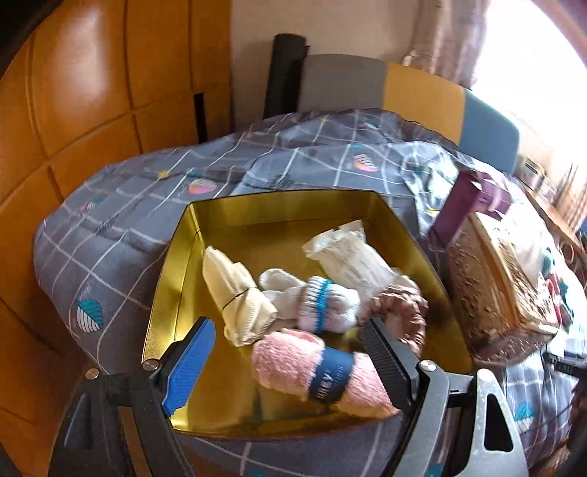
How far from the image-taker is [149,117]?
0.655 m

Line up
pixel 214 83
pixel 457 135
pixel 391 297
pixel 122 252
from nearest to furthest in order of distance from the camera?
pixel 391 297 < pixel 122 252 < pixel 457 135 < pixel 214 83

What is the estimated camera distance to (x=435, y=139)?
702 mm

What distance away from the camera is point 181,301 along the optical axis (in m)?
0.239

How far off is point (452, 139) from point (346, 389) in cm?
106.8

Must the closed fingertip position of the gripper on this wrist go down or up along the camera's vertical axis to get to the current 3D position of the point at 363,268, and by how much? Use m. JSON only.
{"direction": "up", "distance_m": 0.021}

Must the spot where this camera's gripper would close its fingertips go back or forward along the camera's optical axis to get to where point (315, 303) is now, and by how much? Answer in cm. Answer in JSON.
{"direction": "forward", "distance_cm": 5.4}

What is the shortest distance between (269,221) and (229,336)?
0.185 metres

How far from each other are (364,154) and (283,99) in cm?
70.1

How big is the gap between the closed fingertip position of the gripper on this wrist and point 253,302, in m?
0.070

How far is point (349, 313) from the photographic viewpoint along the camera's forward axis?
0.179m

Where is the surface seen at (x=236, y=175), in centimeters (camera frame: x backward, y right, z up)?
(-41.7, -10.1, 15.9)

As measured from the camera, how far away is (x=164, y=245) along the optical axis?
30.5 cm

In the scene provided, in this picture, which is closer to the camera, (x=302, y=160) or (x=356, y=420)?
(x=356, y=420)

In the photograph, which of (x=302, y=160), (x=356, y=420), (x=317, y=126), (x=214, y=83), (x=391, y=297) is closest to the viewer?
(x=356, y=420)

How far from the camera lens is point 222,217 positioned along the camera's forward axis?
0.311 m

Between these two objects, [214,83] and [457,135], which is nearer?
[457,135]

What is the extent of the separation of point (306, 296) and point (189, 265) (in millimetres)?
169

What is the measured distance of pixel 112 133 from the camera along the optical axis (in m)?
0.522

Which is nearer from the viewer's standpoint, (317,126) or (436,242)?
(436,242)

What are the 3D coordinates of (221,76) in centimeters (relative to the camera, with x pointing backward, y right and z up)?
(-94.4, -38.1, 102.4)

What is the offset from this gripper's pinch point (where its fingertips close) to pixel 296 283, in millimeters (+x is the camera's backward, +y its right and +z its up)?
(-87, 9, 8)

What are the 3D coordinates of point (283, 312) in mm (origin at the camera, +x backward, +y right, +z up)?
(-196, -4, -51)

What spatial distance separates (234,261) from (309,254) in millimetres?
95

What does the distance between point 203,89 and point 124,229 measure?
98.1cm

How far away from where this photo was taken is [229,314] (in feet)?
0.645

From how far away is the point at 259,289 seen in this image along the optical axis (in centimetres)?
25.1
